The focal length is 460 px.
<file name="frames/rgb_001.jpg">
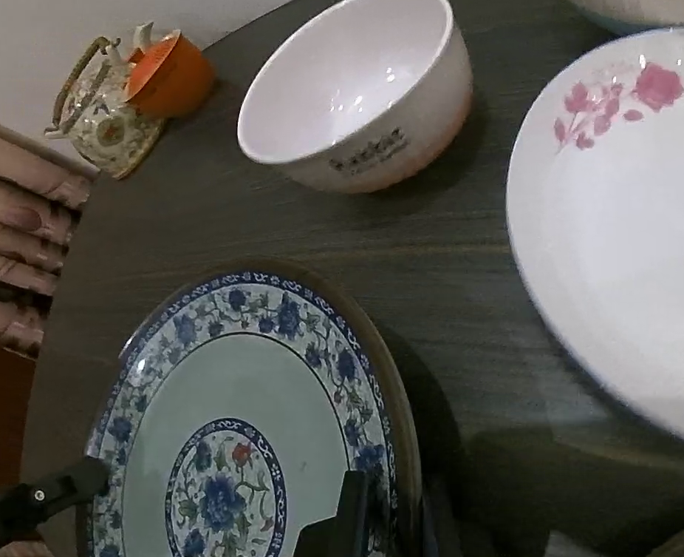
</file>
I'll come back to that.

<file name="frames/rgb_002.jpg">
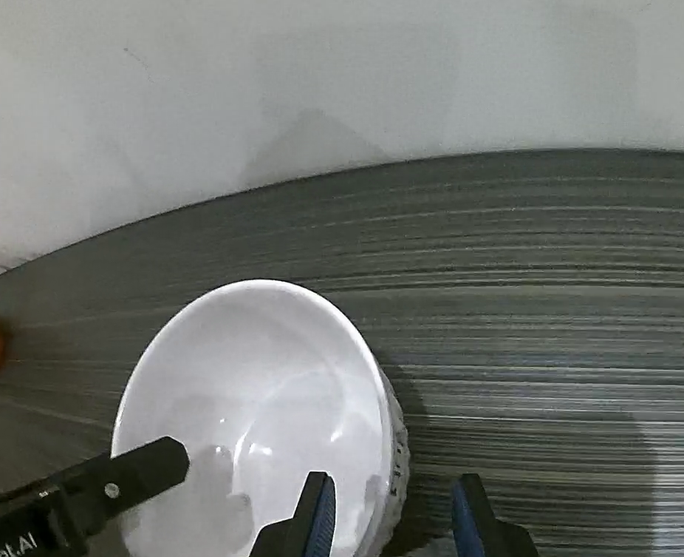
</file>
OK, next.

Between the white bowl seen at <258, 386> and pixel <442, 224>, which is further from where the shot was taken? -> Pixel <442, 224>.
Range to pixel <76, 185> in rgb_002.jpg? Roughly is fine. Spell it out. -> Thirty-three centimetres.
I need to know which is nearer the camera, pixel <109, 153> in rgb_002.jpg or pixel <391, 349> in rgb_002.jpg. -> Pixel <391, 349> in rgb_002.jpg.
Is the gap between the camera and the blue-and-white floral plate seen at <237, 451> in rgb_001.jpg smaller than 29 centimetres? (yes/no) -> Yes.
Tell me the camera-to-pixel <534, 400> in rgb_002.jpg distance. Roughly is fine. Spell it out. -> Sixteen centimetres.
